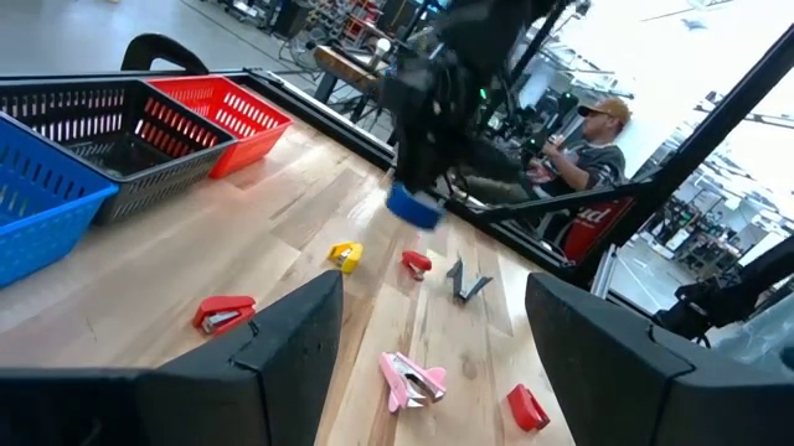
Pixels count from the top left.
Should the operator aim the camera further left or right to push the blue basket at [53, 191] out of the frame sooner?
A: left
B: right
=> B: right
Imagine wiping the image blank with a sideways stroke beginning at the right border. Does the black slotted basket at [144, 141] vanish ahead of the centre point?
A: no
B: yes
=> A: no
